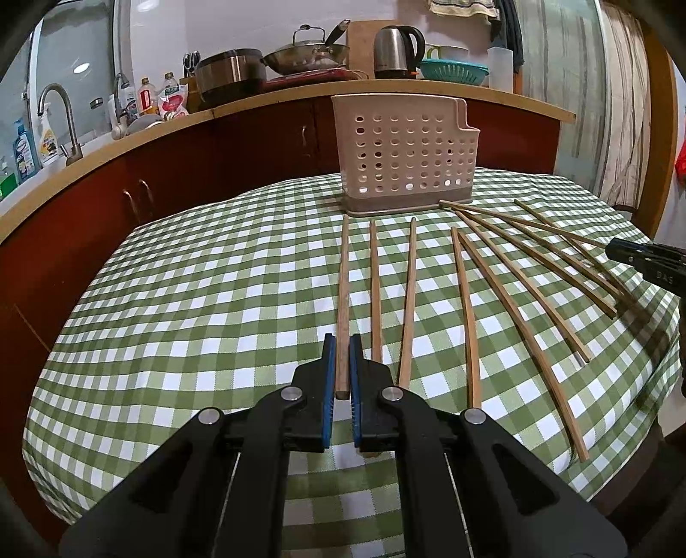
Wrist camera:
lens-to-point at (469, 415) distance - 2.4 inches
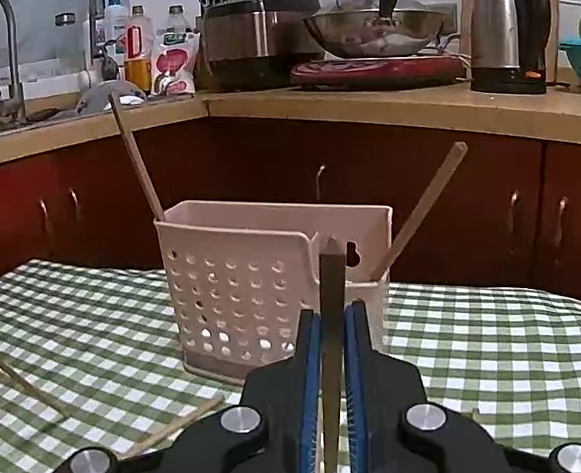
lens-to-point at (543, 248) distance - 24.7 inches
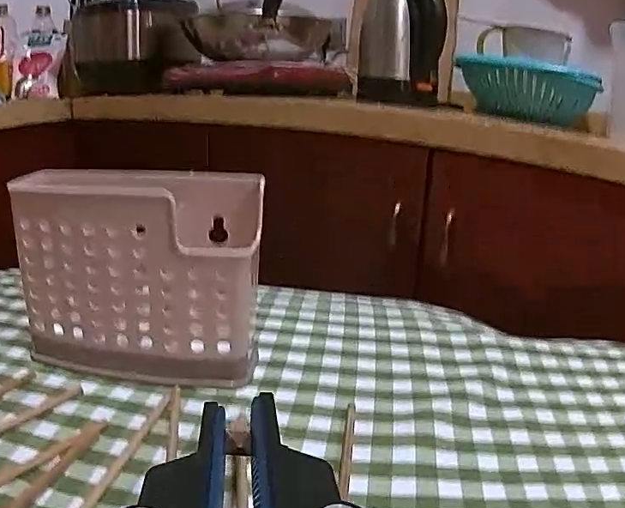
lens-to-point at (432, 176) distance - 26.4 inches
